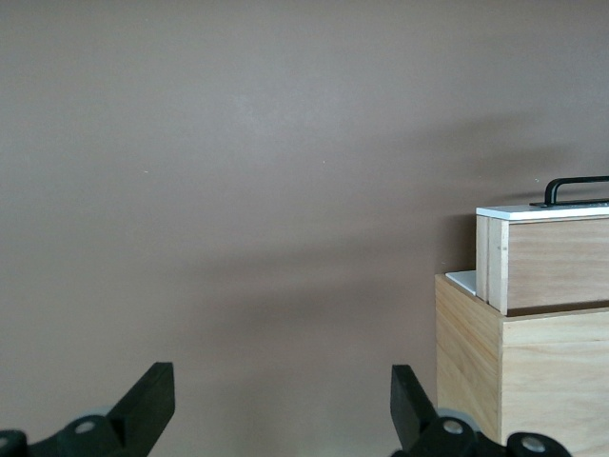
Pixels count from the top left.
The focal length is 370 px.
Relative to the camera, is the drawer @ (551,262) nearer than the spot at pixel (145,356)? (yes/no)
yes
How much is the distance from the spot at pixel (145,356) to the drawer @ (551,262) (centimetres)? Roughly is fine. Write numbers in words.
sixty-two centimetres
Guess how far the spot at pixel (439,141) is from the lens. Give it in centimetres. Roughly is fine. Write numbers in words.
fifty-nine centimetres
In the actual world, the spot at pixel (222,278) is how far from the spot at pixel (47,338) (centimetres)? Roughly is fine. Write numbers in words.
thirty centimetres
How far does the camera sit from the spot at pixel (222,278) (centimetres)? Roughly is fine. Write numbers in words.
sixty centimetres
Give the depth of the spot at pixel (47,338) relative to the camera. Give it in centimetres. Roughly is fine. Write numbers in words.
sixty centimetres
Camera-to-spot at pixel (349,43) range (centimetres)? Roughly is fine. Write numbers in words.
fifty-six centimetres
